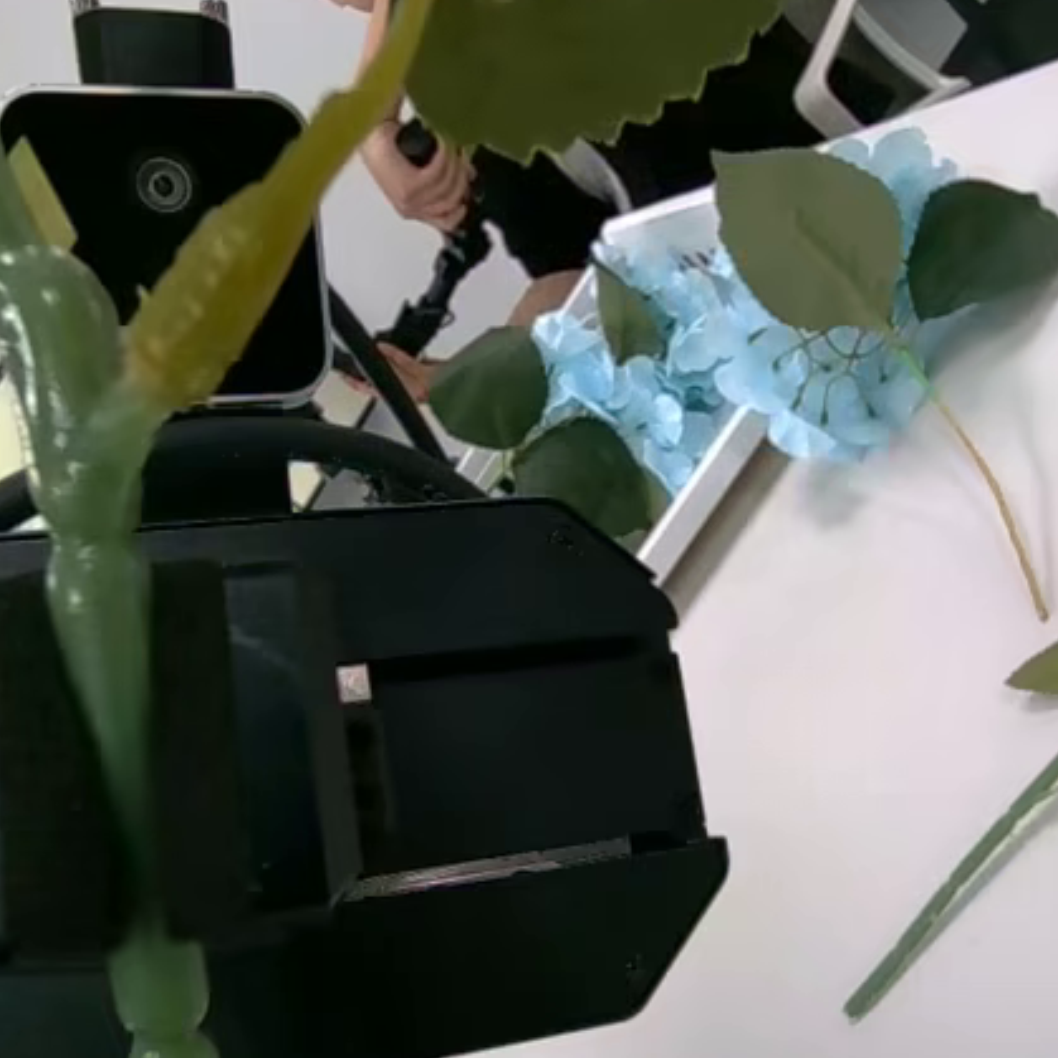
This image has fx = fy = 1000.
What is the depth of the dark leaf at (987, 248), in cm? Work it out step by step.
Actual size ≈ 6.5 cm
Edge pixels: (966, 179), (1002, 295)
Apparent size = √((1002 − 966)² + (295 − 179)²) = 121 px
Depth = focal length × actual size ÷ apparent size = 1000 × 6.5 ÷ 121 = 53.7 cm
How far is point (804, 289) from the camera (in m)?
0.519
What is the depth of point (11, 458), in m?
1.912
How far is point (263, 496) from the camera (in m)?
0.157
